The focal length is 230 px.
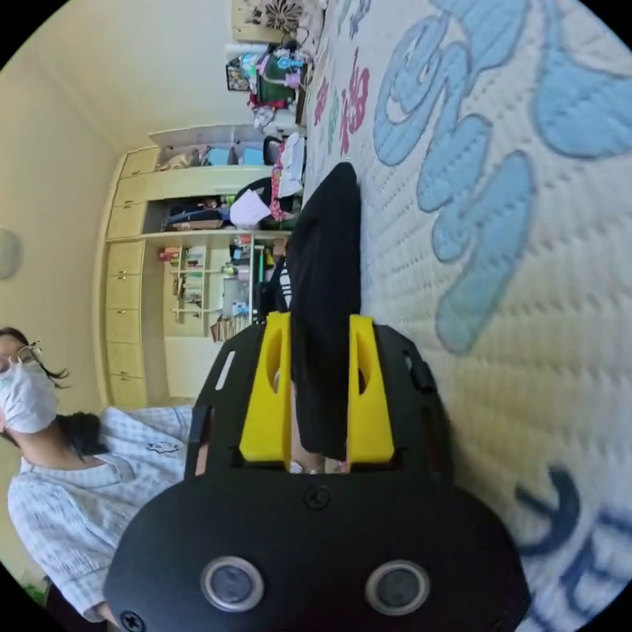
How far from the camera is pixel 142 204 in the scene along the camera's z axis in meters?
1.993

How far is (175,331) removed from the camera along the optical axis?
2.576 metres

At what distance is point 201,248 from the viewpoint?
2.555 meters

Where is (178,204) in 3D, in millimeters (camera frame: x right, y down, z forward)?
(-1640, -1333, 2268)

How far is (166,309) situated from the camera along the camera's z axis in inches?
100.49

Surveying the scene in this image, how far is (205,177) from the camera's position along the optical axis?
210.4cm

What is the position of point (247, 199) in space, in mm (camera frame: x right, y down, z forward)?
(-552, -932, 1660)

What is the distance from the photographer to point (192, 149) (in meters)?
2.177

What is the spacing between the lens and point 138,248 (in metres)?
2.062

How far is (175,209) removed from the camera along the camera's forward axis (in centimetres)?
226.1

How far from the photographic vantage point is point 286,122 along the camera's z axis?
1488mm

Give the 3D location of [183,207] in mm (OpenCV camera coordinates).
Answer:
(-1550, -1275, 2271)
